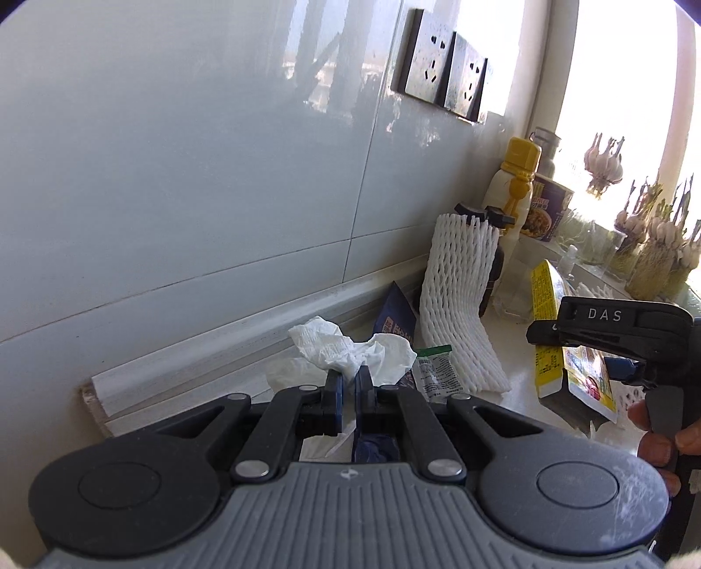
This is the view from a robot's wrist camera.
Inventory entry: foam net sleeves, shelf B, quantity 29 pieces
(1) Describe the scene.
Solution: A black gripper holds a crumpled white tissue near a glossy tiled wall. On the right, a hand holds a second black device, close to a yellow box. Behind them are a white foam net, a bottle with a yellow top, and sprouting garlic bulbs by a bright window.
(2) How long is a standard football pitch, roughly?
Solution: A standard football pitch is roughly 105 metres long.
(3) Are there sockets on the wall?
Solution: Yes, two socket plates.
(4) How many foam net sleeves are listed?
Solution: The entry lists 29 pieces.
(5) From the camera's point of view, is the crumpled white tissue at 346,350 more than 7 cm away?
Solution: yes
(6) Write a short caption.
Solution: A black gripper pinches a crumpled tissue on a cluttered counter by a sunny window.
